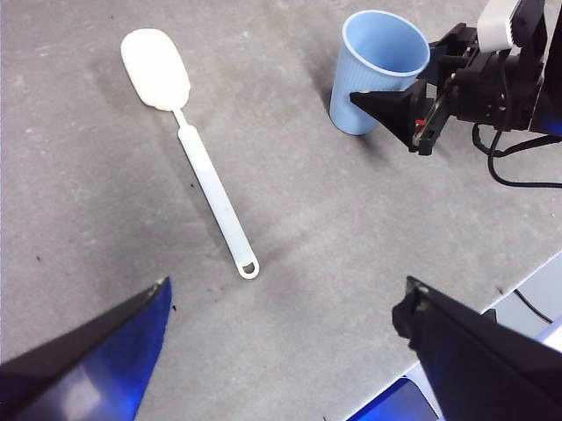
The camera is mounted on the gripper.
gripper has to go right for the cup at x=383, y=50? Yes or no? yes
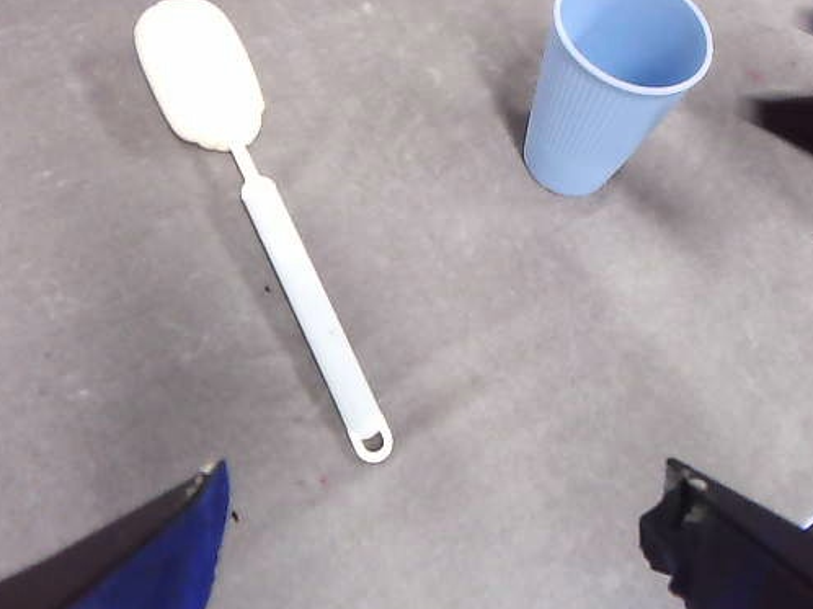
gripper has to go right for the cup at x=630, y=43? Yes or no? yes
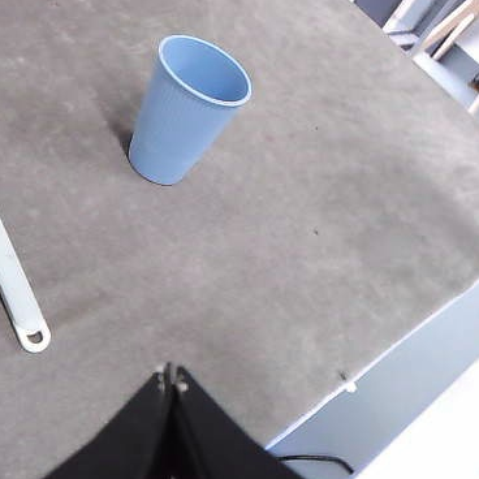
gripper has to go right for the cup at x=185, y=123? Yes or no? yes
